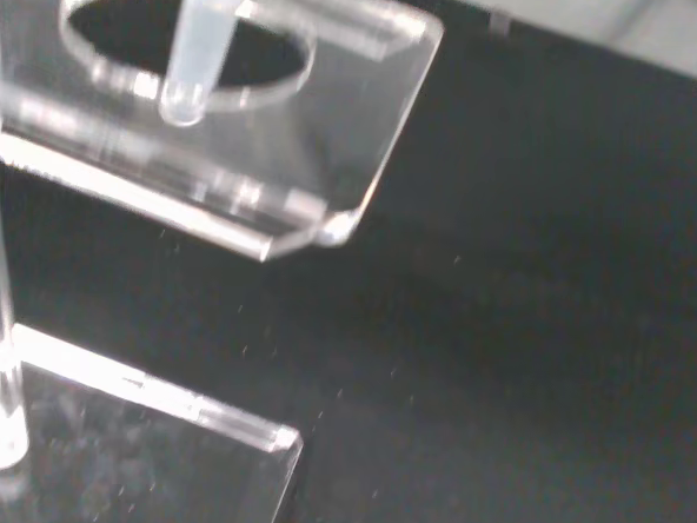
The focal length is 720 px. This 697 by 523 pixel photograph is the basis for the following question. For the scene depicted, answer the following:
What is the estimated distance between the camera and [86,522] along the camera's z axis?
24.7cm

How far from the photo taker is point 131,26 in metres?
0.483

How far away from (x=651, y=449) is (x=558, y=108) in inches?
11.16

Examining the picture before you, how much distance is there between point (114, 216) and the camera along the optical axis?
35.2 cm

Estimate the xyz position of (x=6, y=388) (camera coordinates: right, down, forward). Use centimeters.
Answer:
(-12.8, 4.8, 27.4)

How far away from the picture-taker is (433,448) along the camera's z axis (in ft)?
0.995

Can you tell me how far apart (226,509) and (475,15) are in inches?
18.90

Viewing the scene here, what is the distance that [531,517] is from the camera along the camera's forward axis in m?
0.292

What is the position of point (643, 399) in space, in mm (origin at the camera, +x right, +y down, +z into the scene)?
(144, 68, 351)

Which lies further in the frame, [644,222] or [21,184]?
[644,222]

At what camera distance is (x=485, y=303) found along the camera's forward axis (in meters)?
0.372

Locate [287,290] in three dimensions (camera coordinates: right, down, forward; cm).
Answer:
(-2.9, 1.4, 34.5)

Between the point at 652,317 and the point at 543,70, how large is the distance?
0.253 m

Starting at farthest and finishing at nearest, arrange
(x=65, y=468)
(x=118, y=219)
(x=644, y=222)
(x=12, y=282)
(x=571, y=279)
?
(x=644, y=222) → (x=571, y=279) → (x=118, y=219) → (x=12, y=282) → (x=65, y=468)

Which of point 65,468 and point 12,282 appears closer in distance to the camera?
point 65,468

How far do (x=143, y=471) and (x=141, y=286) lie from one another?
0.092m

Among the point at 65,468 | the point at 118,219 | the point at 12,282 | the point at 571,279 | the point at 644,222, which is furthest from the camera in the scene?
the point at 644,222

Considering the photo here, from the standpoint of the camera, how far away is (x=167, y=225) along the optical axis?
0.357 metres

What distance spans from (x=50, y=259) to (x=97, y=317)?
4.0cm

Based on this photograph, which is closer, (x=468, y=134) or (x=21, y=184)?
(x=21, y=184)

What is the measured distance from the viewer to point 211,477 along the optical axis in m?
0.268

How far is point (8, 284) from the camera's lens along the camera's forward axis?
0.311 meters

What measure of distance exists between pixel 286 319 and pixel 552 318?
0.466ft
